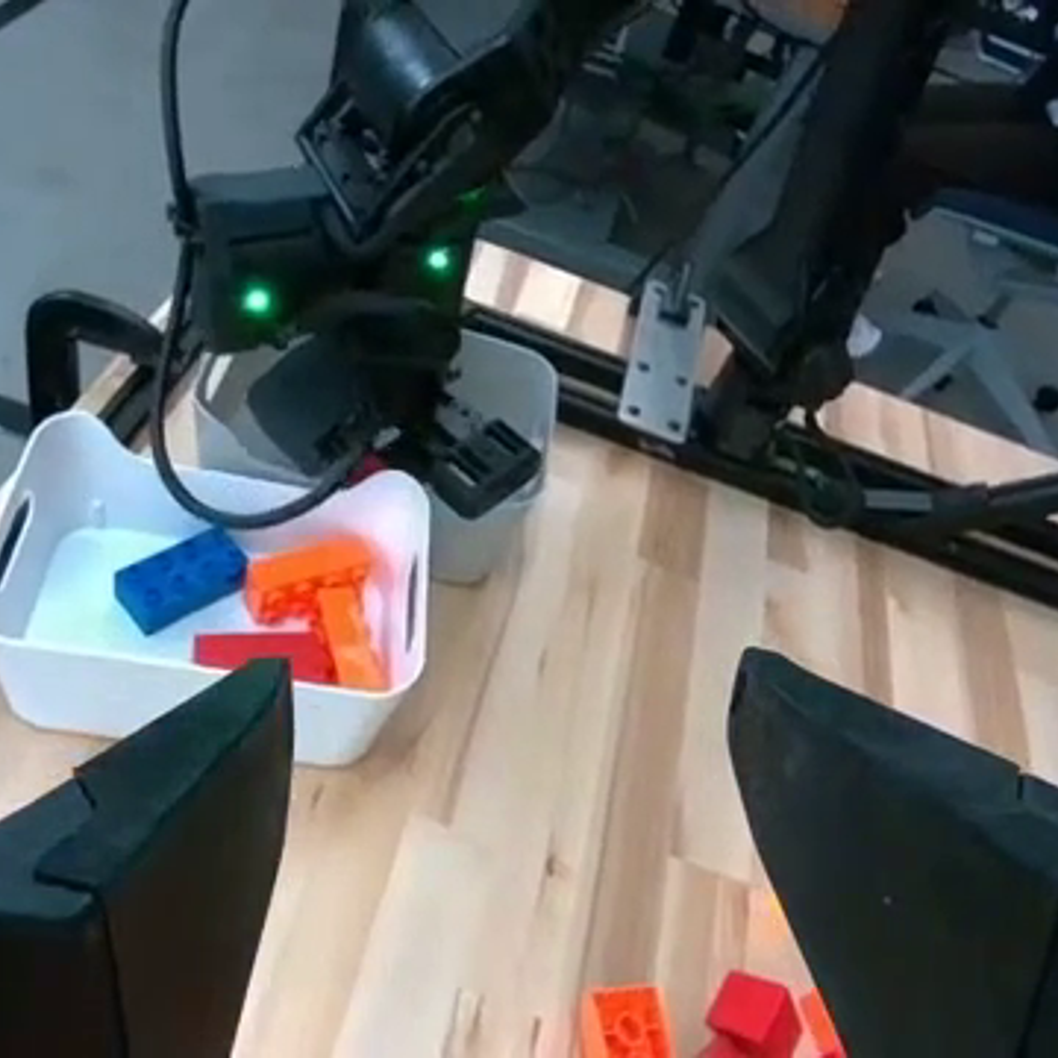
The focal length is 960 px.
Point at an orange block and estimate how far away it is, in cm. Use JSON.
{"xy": [289, 574], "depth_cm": 49.8}
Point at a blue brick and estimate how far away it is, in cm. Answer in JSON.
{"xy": [192, 574], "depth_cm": 49.5}
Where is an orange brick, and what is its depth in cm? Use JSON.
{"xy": [342, 630], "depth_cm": 48.0}
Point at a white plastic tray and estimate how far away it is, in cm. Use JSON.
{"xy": [95, 677], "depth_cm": 40.9}
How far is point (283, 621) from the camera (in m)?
0.50
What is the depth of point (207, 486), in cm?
51.5
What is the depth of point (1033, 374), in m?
2.28
